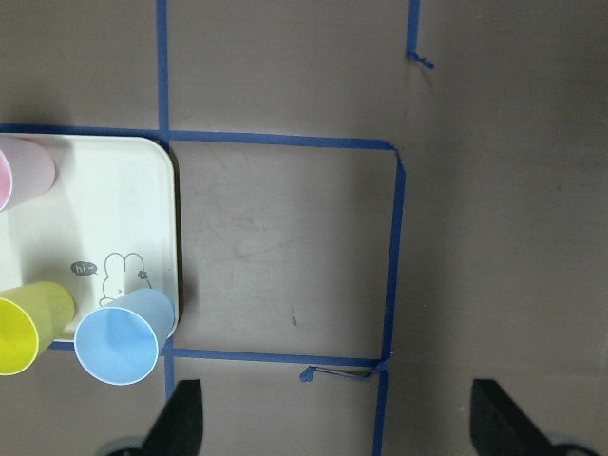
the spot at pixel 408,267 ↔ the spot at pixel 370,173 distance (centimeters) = 10.8
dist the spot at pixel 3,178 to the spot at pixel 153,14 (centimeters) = 20.6
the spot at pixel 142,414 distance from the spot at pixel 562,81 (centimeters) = 57.1
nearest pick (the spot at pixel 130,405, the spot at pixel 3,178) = spot at pixel 3,178
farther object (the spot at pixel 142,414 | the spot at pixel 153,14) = spot at pixel 142,414
